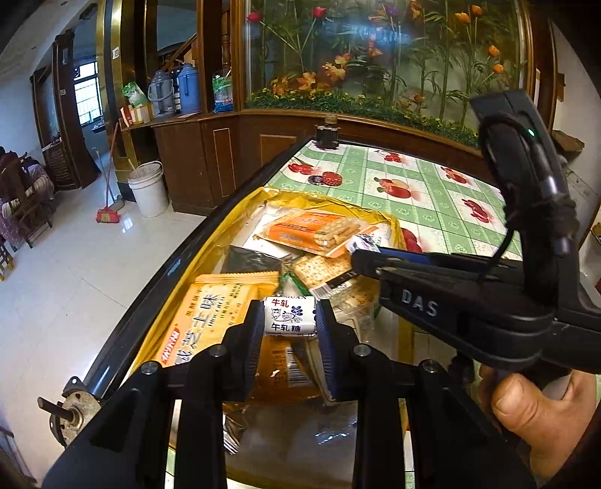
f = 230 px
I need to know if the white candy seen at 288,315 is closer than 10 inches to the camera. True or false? True
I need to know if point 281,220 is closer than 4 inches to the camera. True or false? False
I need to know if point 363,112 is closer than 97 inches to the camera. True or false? True
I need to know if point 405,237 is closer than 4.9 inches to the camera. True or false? False
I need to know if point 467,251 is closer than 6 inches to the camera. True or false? False
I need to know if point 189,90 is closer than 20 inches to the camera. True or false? False
